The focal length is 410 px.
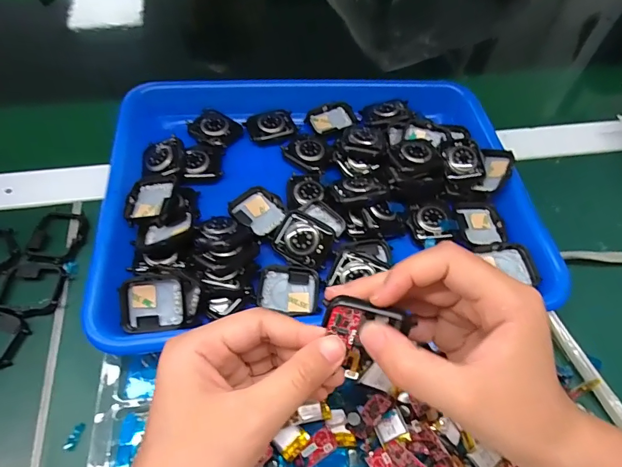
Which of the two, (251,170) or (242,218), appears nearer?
(242,218)

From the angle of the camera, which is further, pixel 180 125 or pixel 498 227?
pixel 180 125

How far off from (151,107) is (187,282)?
0.602 ft

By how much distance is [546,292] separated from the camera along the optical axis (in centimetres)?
29.0

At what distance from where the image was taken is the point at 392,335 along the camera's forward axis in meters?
0.189

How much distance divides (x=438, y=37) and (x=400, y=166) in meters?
0.541

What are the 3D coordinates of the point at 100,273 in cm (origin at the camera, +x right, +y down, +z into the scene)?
(-14.1, 2.7, 27.7)

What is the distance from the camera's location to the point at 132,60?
4.836 ft

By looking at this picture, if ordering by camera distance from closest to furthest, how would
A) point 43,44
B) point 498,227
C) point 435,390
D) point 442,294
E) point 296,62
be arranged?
point 435,390 → point 442,294 → point 498,227 → point 296,62 → point 43,44

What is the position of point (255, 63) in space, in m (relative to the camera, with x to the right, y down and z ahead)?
(-0.136, -0.415, 1.008)

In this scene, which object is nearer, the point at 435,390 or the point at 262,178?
the point at 435,390

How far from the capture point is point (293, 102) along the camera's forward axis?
1.382 ft

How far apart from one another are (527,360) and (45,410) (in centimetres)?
28.9

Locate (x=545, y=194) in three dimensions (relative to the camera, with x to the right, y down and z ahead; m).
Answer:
(0.232, -0.039, 0.410)

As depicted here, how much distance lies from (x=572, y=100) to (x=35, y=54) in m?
1.514

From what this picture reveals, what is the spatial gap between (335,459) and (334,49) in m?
0.989

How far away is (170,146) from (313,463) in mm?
257

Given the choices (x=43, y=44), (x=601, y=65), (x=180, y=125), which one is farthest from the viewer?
(x=43, y=44)

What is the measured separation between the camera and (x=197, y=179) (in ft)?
1.113

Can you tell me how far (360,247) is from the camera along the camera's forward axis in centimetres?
31.5

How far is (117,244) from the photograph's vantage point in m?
0.294

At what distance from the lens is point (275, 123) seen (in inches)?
14.79

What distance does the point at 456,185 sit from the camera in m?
0.343
